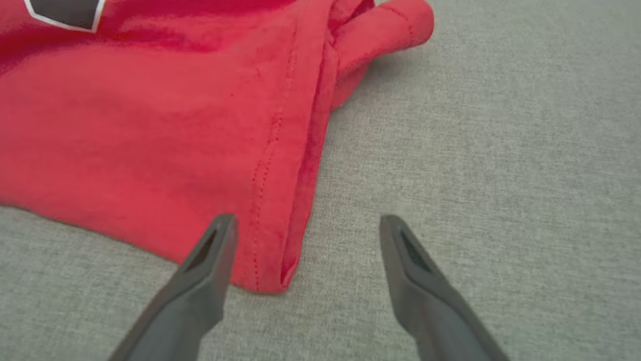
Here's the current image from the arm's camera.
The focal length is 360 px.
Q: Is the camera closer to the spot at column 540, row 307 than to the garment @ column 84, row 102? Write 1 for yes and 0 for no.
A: 1
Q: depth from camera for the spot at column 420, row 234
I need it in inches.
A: About 5.6in
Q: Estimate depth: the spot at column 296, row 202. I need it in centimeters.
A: About 14.0cm
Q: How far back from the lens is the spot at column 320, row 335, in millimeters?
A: About 120mm
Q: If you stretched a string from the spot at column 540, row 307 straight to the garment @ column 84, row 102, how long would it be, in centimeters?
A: About 21.1cm
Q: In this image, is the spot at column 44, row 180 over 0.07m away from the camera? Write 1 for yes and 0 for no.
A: 1
